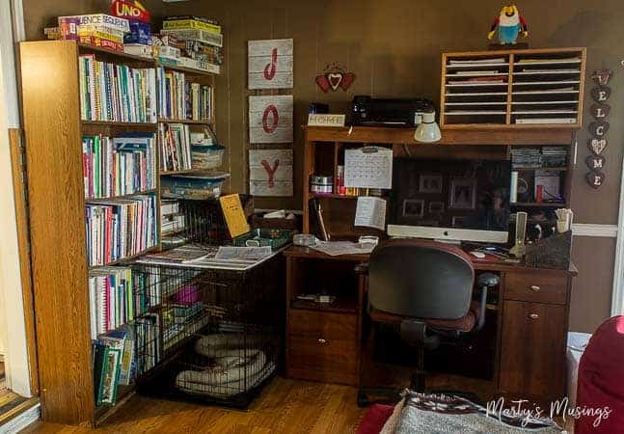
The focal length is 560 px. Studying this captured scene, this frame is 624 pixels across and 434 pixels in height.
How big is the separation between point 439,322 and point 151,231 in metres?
1.59

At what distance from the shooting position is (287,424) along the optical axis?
269cm

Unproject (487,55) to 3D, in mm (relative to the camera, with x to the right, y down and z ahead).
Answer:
(910, -838, 2910)

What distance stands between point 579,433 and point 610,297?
215 cm

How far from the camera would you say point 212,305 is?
3658 millimetres

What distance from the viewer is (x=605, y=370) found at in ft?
4.26

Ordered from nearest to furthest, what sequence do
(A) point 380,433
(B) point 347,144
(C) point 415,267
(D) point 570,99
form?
(A) point 380,433
(C) point 415,267
(D) point 570,99
(B) point 347,144

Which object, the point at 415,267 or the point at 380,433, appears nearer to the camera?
the point at 380,433

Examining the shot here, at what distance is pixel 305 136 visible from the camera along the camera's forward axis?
3.29 metres

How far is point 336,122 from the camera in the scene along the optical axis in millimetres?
3191

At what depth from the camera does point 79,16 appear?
2.52 metres

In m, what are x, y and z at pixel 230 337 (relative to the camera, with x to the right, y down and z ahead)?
(-0.48, 0.71, 3.33)

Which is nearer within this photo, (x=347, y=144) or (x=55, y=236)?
(x=55, y=236)

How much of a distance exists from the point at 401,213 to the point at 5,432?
2256 mm

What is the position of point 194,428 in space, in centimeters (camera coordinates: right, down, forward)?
(-56, 100, 265)

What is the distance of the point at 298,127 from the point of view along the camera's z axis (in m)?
3.60

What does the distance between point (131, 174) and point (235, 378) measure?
1.18 metres

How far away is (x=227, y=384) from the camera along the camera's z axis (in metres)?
2.93

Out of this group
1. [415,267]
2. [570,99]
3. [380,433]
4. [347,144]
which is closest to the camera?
[380,433]

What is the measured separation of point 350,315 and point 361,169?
0.89 metres

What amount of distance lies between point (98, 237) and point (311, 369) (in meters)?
1.34

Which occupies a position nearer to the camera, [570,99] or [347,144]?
[570,99]

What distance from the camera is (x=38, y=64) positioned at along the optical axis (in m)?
2.44
